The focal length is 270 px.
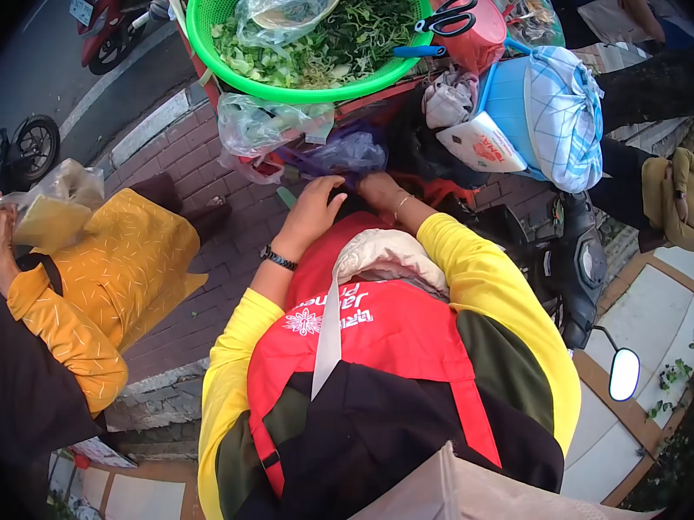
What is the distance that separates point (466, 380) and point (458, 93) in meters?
0.459

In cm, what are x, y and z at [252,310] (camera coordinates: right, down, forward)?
(-14.4, 7.6, 38.0)

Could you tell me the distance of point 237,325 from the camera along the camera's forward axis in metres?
0.375

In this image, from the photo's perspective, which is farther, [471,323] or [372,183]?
[372,183]

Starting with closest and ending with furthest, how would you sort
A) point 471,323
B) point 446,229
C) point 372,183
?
point 471,323 < point 446,229 < point 372,183

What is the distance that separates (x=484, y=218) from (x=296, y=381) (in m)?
0.963

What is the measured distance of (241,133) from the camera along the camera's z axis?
0.309m

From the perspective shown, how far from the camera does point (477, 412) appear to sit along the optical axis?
159 mm

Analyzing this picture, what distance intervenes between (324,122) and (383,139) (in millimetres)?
281

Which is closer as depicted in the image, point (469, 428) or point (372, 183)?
point (469, 428)

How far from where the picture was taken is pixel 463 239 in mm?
406

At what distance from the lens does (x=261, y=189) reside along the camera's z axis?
126.4 cm

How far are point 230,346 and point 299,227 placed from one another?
0.699 ft

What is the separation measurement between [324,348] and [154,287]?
50.8 centimetres

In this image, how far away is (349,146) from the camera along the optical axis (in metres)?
0.592

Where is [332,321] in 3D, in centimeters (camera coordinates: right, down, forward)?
(-1.5, 6.6, 27.8)

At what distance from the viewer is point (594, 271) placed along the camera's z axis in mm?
439

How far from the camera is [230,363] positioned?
332 mm

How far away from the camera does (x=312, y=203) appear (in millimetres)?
411

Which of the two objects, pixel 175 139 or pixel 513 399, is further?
pixel 175 139

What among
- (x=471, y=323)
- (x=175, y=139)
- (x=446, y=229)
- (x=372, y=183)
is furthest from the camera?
(x=175, y=139)

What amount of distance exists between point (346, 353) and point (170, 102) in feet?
4.793

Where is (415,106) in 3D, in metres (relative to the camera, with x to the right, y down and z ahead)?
(0.130, -0.295, 0.437)
